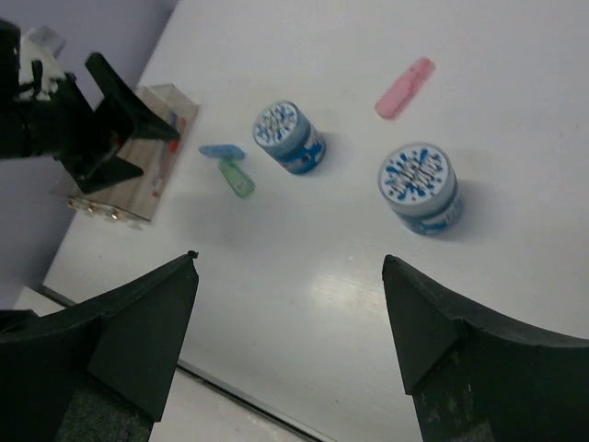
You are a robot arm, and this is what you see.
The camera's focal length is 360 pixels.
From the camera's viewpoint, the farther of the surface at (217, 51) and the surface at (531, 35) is the surface at (217, 51).
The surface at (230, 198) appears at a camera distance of 51.4 cm.
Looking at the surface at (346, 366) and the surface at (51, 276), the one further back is the surface at (51, 276).
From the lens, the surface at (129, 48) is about 81.6 cm away.
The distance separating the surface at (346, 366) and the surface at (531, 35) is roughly 39.5 cm.
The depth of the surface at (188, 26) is 78.2 cm.
